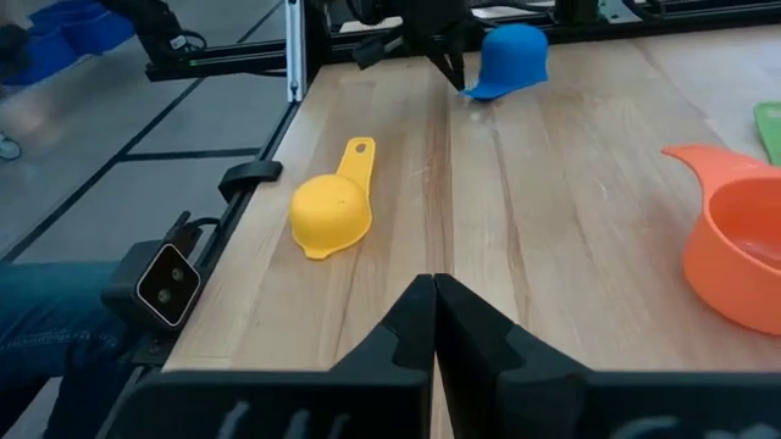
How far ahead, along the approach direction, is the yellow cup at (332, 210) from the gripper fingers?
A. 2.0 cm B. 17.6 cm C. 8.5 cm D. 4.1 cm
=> B
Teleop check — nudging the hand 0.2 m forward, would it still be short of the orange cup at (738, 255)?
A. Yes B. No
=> B
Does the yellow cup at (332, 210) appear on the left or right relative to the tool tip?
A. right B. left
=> B
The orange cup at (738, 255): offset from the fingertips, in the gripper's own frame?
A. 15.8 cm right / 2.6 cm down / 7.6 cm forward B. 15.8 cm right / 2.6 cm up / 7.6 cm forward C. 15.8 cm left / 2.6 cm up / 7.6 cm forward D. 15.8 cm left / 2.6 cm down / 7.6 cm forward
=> A
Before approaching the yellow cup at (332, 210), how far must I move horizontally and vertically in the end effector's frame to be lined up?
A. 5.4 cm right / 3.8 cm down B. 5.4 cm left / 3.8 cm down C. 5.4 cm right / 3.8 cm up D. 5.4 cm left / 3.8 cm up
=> B
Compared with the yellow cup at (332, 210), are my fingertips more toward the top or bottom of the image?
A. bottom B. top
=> A
